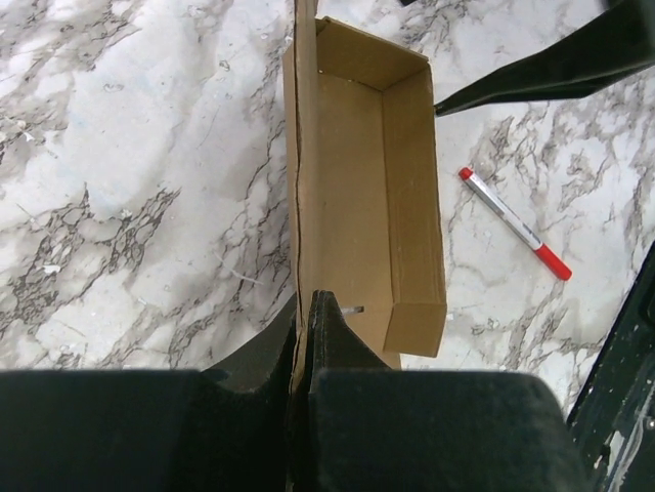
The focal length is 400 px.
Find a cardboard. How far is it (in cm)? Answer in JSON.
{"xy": [358, 91], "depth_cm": 30.1}
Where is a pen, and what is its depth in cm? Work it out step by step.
Position in the image: (556, 265)
Edge pixels: (462, 169), (569, 278)
Size in pixels = √((569 − 462)² + (278 − 169)²) = 153 px
Physical size ≈ 14.2 cm
Distance = focal length × physical size / size in pixels = 400 × 14.2 / 153 = 37.1 cm
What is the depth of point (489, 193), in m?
0.347
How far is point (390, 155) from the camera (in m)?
0.308
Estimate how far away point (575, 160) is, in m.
0.396
